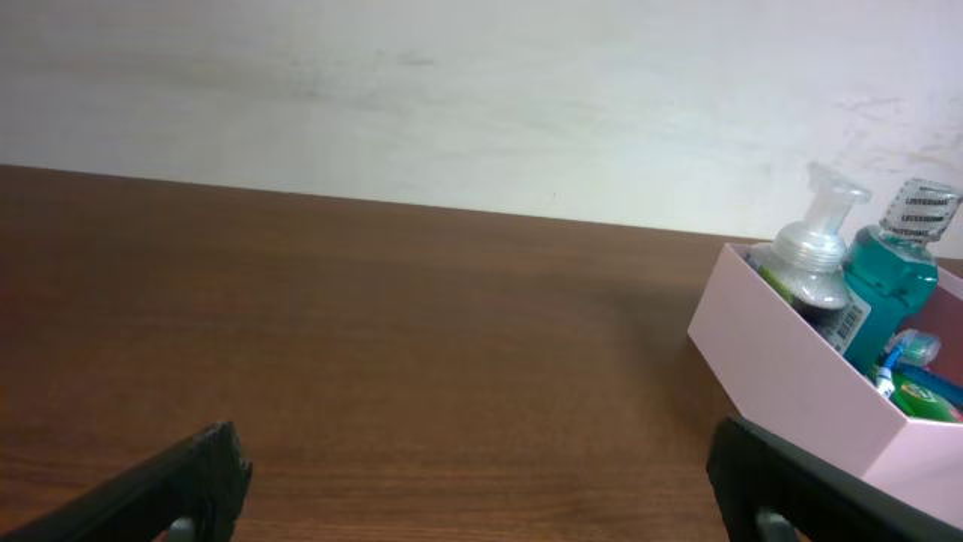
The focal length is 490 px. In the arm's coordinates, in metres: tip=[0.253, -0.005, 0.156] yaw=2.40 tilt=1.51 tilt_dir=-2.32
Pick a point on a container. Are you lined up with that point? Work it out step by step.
Container: pixel (798, 390)
Where the gripper would land if lowered vertically: below the picture
Offset right in the picture ≈ 0.219 m
Offset up in the picture ≈ 0.167 m
Picture right, in the arm's axes = (cos(yaw), sin(yaw)) = (cos(2.40), sin(2.40)) = (-0.737, 0.675)
Picture up, in the arm's axes = (-sin(yaw), cos(yaw)) = (-0.675, -0.737)
Move = offset right * picture right + offset up * picture up = 0.219 * (-0.737, 0.675) + 0.167 * (-0.675, -0.737) = (-0.274, 0.025) m
New position = tip + move = (0.253, -0.005) + (-0.274, 0.025) = (-0.021, 0.020) m
Length of the move = sqrt((-0.274)^2 + 0.025^2) = 0.275 m
Lined up (within 0.02 m)? 0.275 >= 0.02, so no
